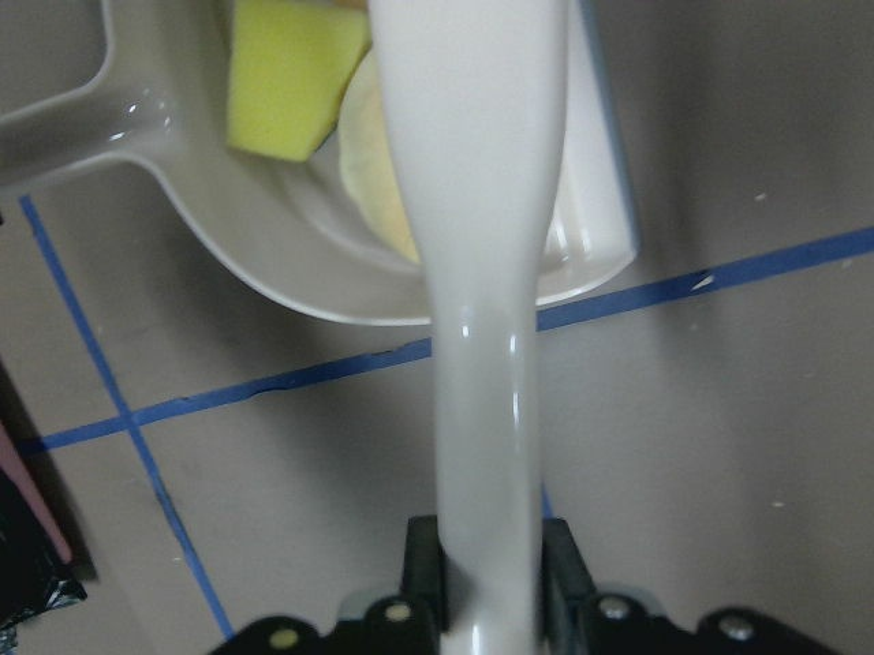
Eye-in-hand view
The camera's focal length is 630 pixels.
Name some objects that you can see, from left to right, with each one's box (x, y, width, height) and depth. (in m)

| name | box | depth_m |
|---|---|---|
| pink object | [0, 423, 72, 141] | 0.412 |
| black plastic bag | [0, 469, 86, 161] | 0.409 |
| white plastic container | [0, 0, 636, 325] | 0.250 |
| yellow sponge | [228, 0, 142, 161] | 0.246 |
| pale yellow round object | [337, 50, 82, 213] | 0.259 |

